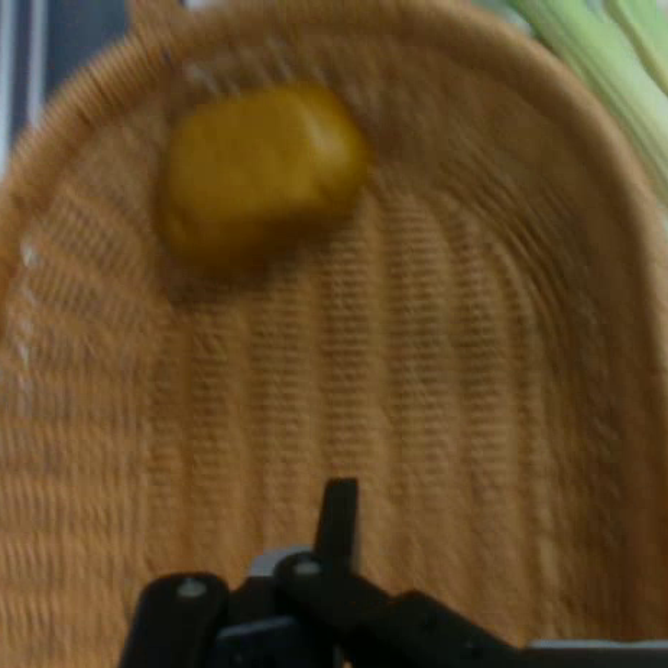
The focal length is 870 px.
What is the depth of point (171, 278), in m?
0.393
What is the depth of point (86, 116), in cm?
35.4
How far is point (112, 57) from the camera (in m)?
0.345
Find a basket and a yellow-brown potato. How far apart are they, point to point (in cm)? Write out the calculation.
Basket: pixel (470, 354), depth ≈ 35.7 cm
Yellow-brown potato: pixel (265, 165), depth ≈ 34.0 cm
Gap in the image plane ≈ 11.0 cm
Depth gap = 35.7 − 34.0 = 1.7 cm
Straight-line distance = √(gap in the image plane² + depth gap²) = √(11.0² + 1.7²) = 11.1 cm
